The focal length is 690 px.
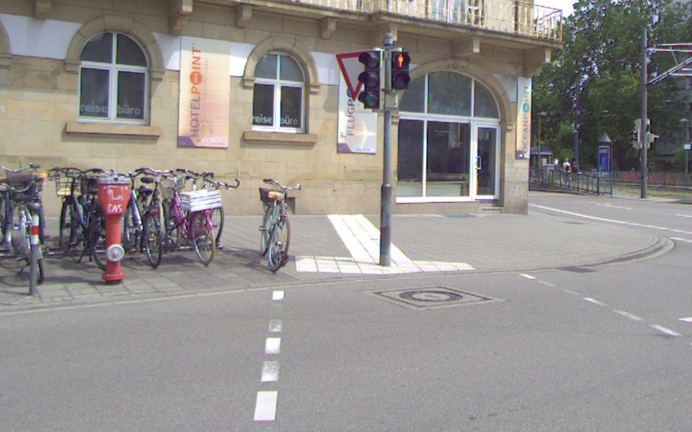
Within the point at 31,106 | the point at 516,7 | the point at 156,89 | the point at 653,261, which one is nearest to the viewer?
the point at 653,261

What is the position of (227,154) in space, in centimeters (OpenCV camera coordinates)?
(-258, -129, 1500)

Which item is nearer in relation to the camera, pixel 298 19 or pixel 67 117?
pixel 67 117

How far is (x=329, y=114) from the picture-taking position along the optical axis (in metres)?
16.2

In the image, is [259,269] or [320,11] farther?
[320,11]

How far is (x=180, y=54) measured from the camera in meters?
14.3

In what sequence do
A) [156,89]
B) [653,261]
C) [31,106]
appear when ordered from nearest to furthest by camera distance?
[653,261], [31,106], [156,89]

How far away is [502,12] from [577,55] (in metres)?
62.5

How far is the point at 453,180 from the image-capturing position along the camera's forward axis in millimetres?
18815

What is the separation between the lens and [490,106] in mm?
19288

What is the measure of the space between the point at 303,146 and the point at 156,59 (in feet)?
12.4

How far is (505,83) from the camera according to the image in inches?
752

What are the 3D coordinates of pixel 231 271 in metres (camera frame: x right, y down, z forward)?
(-1.47, 0.68, 9.05)

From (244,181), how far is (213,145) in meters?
1.05

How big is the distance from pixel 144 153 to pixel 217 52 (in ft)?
8.51

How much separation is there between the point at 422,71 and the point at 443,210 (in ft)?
11.5

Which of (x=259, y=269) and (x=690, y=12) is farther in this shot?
(x=690, y=12)

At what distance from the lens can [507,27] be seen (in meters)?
17.7

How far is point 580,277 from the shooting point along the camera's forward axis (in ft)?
30.7

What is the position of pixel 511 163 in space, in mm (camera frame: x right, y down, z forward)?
(4668, -1442, 19354)

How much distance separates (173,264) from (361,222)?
5741 mm

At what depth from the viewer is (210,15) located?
14.5m

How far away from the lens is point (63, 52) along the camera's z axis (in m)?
13.1
